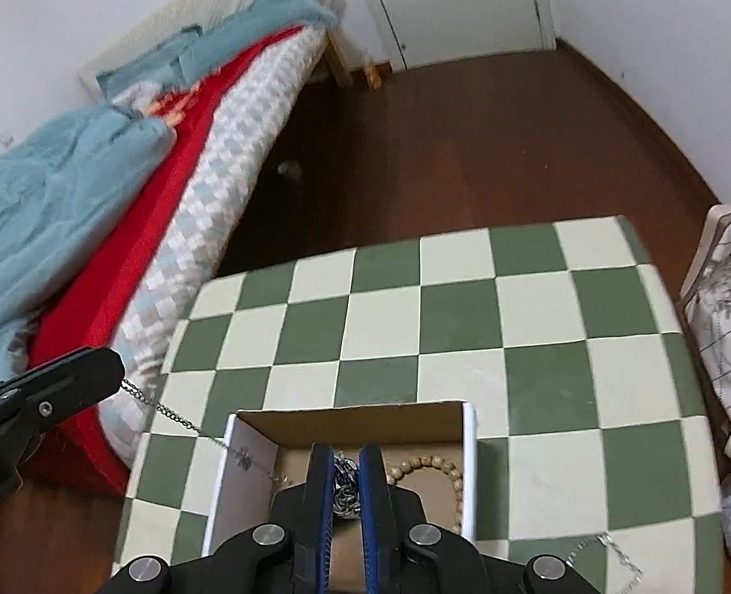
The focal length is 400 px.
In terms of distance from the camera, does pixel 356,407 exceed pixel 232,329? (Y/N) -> N
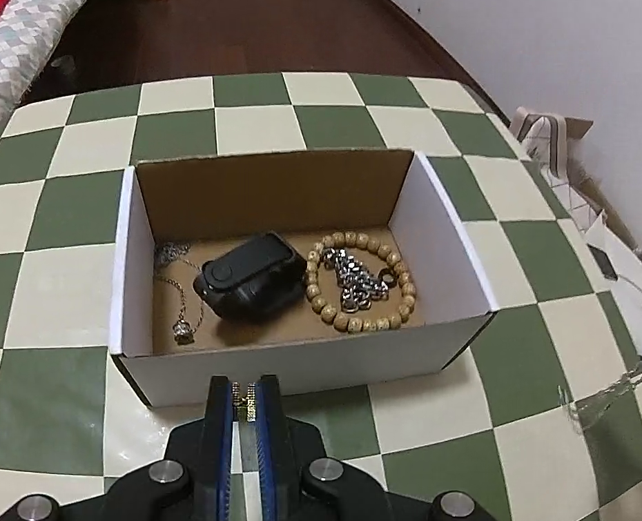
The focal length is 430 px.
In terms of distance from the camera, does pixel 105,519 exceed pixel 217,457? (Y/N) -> N
